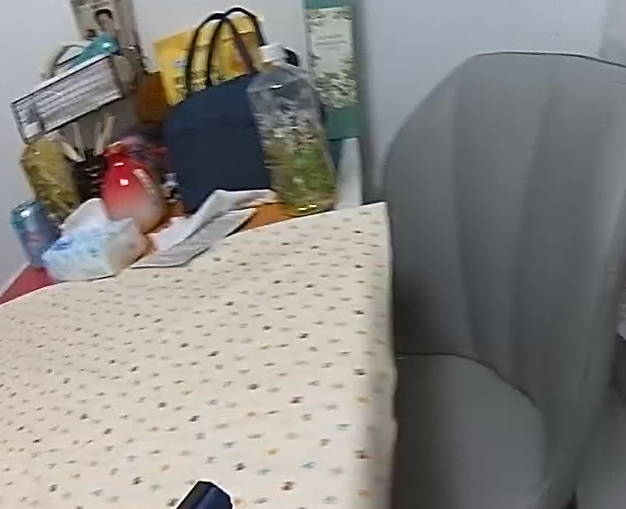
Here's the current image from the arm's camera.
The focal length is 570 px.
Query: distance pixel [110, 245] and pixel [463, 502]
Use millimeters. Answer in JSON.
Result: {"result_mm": 572}
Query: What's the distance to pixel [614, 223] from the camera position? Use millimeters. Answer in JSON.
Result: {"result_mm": 485}
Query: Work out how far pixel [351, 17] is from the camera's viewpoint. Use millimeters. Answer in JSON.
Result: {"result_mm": 995}
